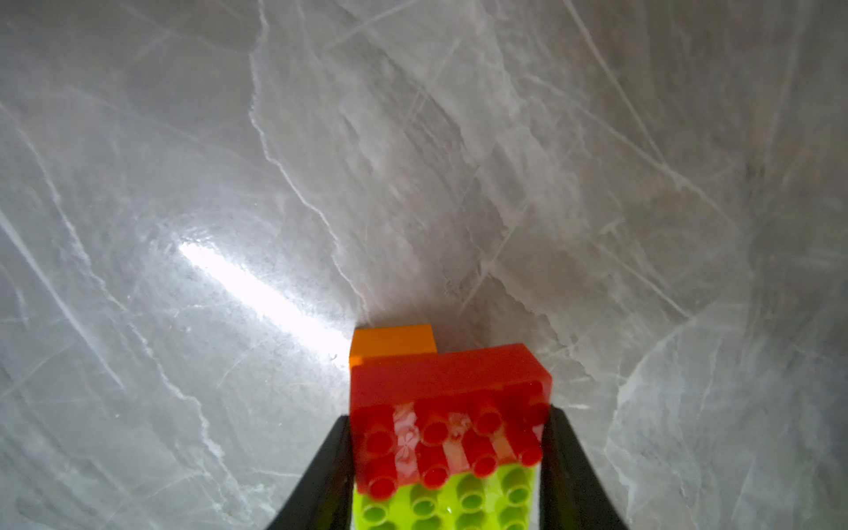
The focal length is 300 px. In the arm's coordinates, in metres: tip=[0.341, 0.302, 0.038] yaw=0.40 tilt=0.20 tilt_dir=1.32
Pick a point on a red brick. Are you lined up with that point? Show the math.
Red brick: at (450, 381)
Going straight down, the gripper lands at: (423, 433)
Error right in the picture: about 0.008 m
Error up in the picture: about 0.016 m
Picture right, in the arm's axes = (cos(yaw), sin(yaw)) = (cos(0.40), sin(0.40)) = (0.921, 0.389)
Picture up, in the arm's axes = (-sin(yaw), cos(yaw)) = (-0.389, 0.921)
Move = error right * picture right + error up * picture up = 0.008 * (0.921, 0.389) + 0.016 * (-0.389, 0.921) = (0.001, 0.018) m
New position = tip + move = (0.341, 0.302) + (0.001, 0.018) = (0.342, 0.320) m
Length of the move = sqrt(0.001^2 + 0.018^2) = 0.018 m
Lined up (within 0.02 m)? 0.018 < 0.02, so yes
